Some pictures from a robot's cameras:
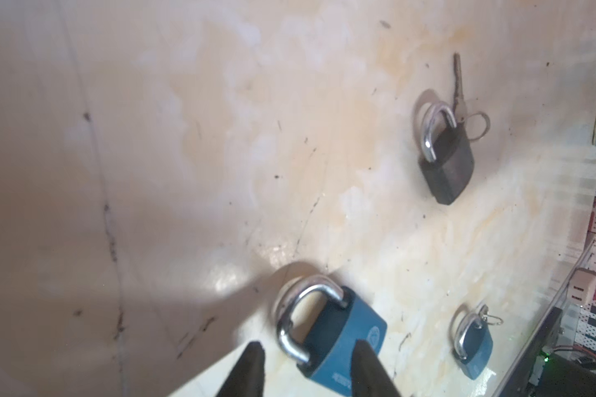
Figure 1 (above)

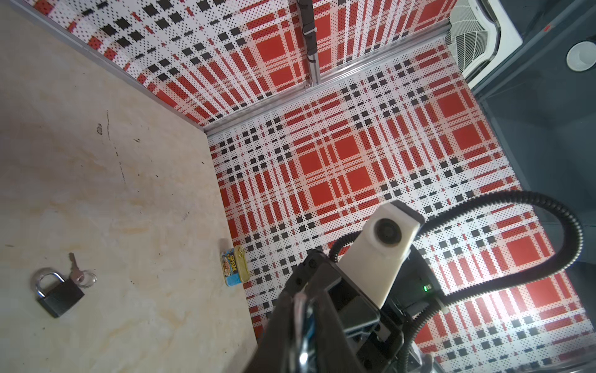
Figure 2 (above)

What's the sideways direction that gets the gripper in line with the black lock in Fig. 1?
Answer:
Right.
